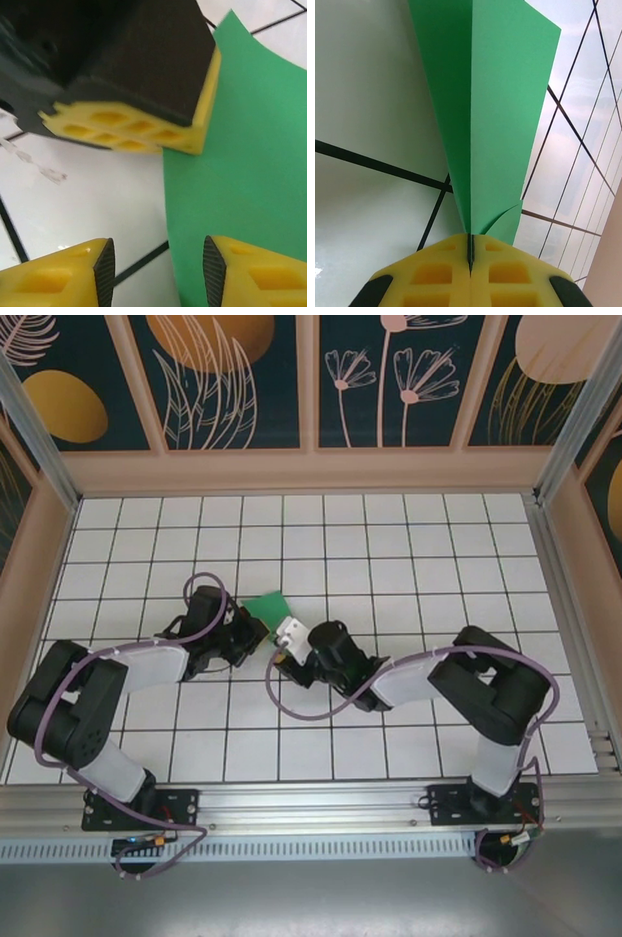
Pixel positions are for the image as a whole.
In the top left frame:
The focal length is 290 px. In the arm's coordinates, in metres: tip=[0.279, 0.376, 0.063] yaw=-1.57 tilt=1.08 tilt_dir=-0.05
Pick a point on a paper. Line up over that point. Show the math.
Paper: pixel (262, 159)
Going straight down, the gripper lands at: (150, 281)
Error right in the picture ≈ 0.062 m
Error up in the picture ≈ 0.060 m
Picture right, in the arm's axes = (cos(yaw), sin(yaw)) = (cos(-1.57), sin(-1.57)) = (0.001, -1.000)
Picture up, in the arm's axes = (-sin(yaw), cos(yaw)) = (1.000, 0.001)
Move = error right * picture right + error up * picture up = 0.062 * (0.001, -1.000) + 0.060 * (1.000, 0.001) = (0.060, -0.062) m
Goal = tip + move = (0.279, 0.376) + (0.060, -0.062) = (0.339, 0.314) m
Distance to move = sqrt(0.060^2 + (-0.062)^2) = 0.086 m
Lined up before the move (within 0.02 m)? 0.086 >= 0.02, so no
